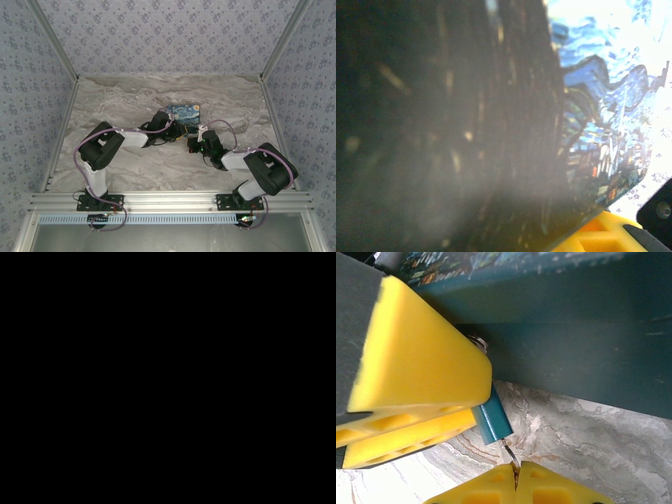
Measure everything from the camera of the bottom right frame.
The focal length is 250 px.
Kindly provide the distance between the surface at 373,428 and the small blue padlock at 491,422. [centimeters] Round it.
3 centimeters
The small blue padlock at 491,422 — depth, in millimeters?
80 millimeters
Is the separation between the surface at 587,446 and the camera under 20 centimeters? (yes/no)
yes
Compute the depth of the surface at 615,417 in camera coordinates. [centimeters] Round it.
12 centimeters
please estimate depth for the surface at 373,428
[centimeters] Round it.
6 centimeters
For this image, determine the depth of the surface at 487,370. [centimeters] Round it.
8 centimeters
